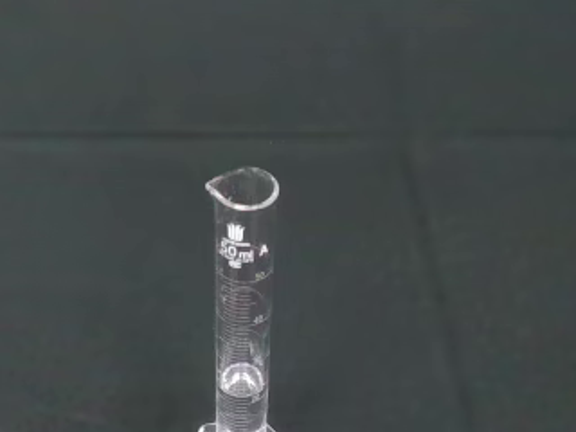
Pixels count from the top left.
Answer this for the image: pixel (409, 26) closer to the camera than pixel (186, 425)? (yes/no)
no

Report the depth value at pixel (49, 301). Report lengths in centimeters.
66.7 cm

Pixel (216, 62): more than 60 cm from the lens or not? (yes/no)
yes

